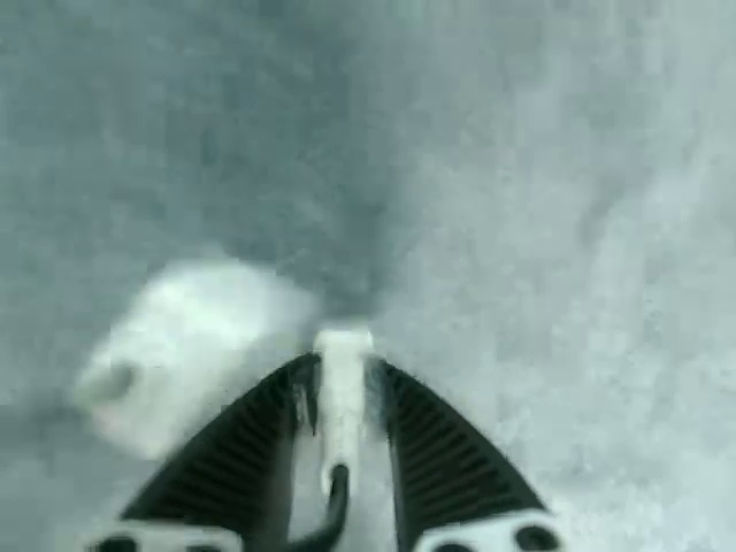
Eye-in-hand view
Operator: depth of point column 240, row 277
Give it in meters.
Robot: 0.123 meters
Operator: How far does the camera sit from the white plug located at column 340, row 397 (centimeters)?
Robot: 11.8 centimeters
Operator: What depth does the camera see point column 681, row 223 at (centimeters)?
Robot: 11.7 centimeters
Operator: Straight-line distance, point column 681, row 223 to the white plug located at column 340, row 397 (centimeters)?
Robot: 8.6 centimeters
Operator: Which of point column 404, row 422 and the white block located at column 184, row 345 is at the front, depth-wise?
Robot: Point column 404, row 422
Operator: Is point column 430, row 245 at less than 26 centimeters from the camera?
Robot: Yes
